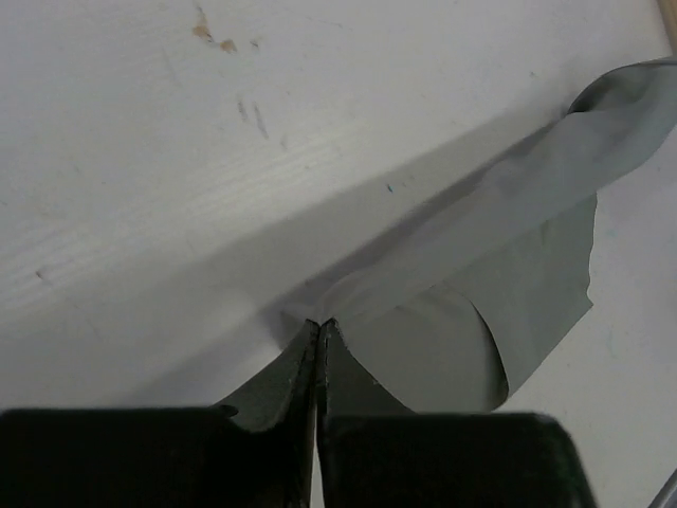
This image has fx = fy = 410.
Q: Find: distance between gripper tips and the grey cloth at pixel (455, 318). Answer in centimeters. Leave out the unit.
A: 15.0
